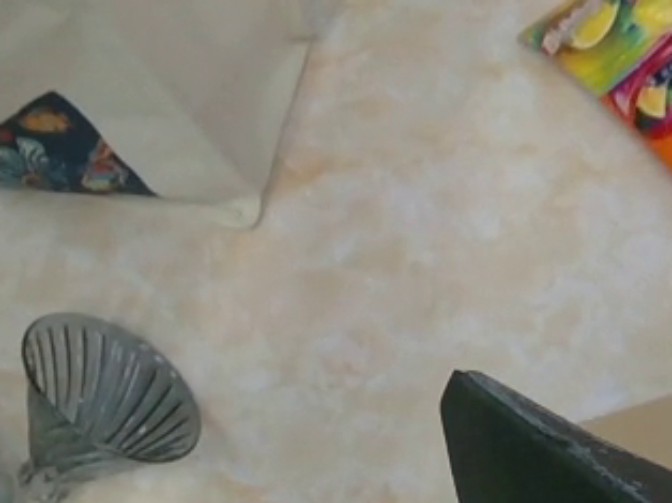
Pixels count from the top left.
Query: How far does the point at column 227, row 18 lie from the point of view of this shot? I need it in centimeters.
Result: 45.9 centimeters
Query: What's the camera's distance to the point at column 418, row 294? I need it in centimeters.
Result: 48.6 centimeters
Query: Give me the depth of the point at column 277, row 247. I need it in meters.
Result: 0.511 meters
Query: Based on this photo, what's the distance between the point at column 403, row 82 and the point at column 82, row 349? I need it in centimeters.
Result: 25.8 centimeters
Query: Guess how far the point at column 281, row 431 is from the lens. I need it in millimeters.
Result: 467 millimeters
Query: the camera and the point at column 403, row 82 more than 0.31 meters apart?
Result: yes
